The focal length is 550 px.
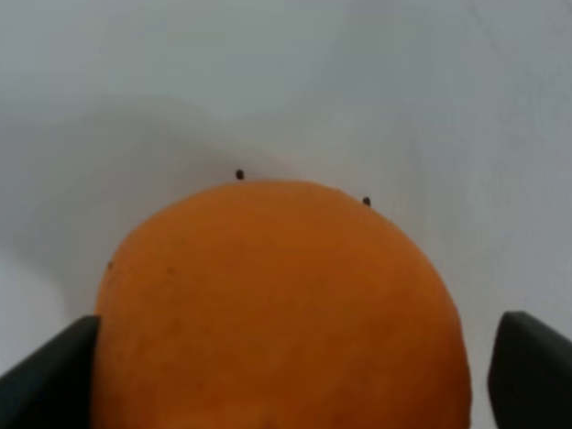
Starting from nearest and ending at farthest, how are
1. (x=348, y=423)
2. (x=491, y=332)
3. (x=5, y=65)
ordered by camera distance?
(x=348, y=423), (x=5, y=65), (x=491, y=332)

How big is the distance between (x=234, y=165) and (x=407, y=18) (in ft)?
0.185

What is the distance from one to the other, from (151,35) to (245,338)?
8.4 cm

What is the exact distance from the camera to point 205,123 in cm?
14.0

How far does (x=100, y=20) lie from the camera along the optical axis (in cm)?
13.4

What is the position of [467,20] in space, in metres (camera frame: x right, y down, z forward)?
(0.045, -0.048, 0.140)

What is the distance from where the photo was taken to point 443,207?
0.147 m

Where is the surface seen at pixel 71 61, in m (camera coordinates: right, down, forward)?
(-0.051, -0.037, 0.135)

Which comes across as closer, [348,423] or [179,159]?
[348,423]

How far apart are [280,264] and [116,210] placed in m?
0.064

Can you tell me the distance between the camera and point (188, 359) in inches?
3.35

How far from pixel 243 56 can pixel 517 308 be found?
0.100 m

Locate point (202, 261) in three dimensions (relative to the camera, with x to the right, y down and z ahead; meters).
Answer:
(-0.014, 0.008, 0.094)

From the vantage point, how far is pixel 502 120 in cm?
14.5

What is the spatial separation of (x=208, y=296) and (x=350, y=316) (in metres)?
0.023

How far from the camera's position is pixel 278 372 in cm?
8.4

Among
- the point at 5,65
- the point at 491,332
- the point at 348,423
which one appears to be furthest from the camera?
the point at 491,332

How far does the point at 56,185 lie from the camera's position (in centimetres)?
13.9

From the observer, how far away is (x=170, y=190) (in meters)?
0.142

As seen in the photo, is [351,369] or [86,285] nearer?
[351,369]

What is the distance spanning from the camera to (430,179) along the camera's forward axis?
5.75 inches

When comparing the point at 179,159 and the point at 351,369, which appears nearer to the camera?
the point at 351,369
